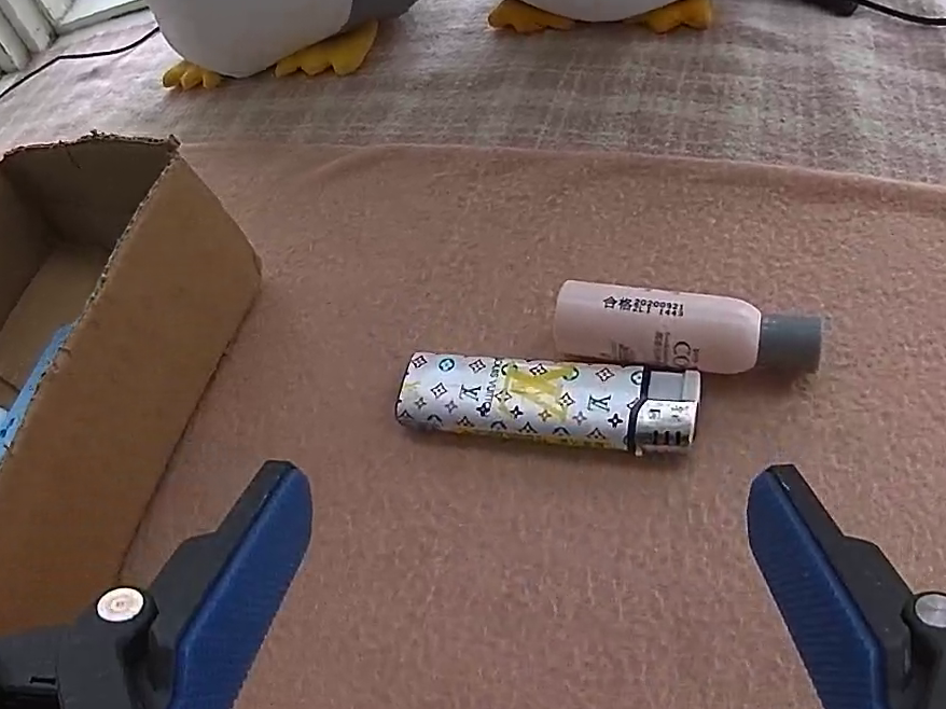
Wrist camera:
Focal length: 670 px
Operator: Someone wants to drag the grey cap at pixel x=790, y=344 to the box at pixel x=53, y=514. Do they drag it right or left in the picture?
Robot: left
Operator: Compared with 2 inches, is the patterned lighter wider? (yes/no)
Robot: no
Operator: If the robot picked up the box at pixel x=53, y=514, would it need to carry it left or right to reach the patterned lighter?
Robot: right
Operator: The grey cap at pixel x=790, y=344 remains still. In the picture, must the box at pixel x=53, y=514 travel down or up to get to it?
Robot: up
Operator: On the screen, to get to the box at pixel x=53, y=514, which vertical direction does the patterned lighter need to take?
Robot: down
